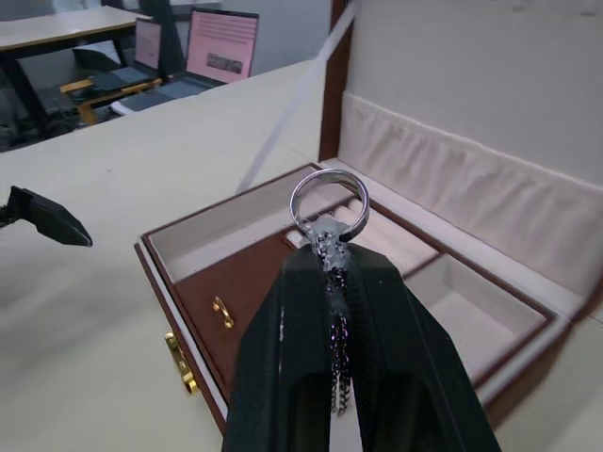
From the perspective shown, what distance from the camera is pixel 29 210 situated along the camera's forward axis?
25.3 cm

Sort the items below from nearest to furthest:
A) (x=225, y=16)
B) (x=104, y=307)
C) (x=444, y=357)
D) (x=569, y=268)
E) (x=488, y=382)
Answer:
(x=444, y=357) < (x=488, y=382) < (x=569, y=268) < (x=104, y=307) < (x=225, y=16)

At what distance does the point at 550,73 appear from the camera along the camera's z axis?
0.611 ft

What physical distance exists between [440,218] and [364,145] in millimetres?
90

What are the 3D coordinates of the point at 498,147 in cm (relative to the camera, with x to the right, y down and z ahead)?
(11.6, -4.6, 21.5)

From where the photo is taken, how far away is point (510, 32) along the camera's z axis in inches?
7.76

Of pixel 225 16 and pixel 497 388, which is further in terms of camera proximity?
pixel 225 16

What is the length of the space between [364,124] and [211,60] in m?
0.97

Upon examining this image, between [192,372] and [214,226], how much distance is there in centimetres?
12.7

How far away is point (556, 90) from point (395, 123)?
0.10 metres

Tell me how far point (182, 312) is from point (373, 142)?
0.626ft

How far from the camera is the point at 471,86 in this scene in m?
0.22

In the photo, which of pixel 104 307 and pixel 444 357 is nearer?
pixel 444 357

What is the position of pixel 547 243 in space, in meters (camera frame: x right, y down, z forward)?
(0.137, 0.010, 0.203)

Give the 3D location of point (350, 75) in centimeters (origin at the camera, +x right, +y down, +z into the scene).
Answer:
(4.1, -12.3, 30.2)

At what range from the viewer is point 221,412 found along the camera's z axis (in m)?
0.16

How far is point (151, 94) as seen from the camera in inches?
45.51

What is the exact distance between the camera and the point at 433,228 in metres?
0.25

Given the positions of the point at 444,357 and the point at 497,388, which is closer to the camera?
the point at 444,357

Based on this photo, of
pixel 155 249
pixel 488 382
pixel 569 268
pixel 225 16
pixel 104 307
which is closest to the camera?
pixel 488 382

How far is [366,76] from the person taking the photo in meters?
0.29

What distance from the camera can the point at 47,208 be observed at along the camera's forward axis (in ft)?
0.82

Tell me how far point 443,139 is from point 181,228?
19.7 centimetres
